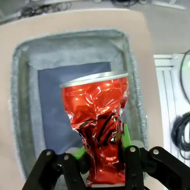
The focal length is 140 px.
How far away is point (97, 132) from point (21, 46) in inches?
9.01

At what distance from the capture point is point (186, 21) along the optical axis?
50.00 inches

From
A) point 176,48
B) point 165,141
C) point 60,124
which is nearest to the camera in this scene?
point 60,124

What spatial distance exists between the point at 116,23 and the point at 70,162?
0.34 meters

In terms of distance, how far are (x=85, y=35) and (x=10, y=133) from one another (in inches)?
10.75

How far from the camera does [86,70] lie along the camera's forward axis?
0.999 feet

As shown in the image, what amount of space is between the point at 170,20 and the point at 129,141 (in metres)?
1.64

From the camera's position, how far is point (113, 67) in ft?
1.00

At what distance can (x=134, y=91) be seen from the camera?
0.24m

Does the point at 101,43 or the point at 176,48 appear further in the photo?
the point at 176,48

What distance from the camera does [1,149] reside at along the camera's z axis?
286mm

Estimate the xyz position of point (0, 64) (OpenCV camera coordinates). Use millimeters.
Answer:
(-245, -78, 311)

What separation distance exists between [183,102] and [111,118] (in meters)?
0.43

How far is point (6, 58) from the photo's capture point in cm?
31.3

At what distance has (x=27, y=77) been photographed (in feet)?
0.95

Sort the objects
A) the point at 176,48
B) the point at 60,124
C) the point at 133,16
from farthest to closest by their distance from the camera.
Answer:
the point at 176,48 → the point at 133,16 → the point at 60,124

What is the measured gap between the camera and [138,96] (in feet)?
0.74

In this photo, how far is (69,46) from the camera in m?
0.28

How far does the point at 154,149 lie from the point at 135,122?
151 mm

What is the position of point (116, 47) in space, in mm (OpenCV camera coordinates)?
(44, -100, 288)

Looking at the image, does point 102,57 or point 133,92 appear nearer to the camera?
point 133,92

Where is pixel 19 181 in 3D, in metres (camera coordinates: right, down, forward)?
(-0.191, 0.212, 0.277)

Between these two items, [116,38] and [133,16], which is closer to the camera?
[116,38]
